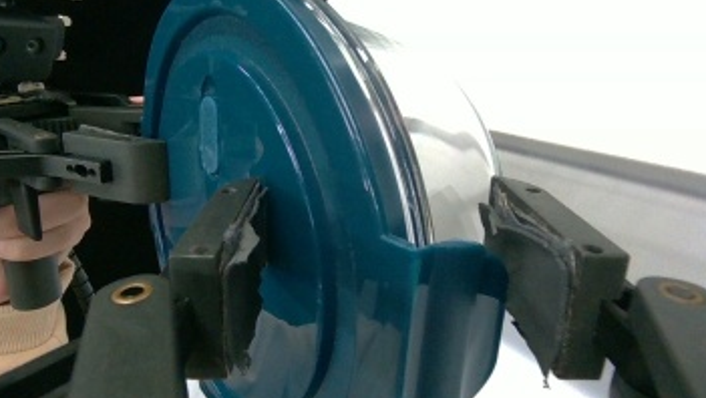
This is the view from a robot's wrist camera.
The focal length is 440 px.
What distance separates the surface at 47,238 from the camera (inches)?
Approximately 8.5 in.
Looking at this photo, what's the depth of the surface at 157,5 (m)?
1.001 m or so.
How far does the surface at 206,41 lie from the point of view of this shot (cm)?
It's 11.3 cm away.
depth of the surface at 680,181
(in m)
Depth: 0.318 m.
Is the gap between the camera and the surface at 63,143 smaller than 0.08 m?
No
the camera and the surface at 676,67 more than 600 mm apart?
No
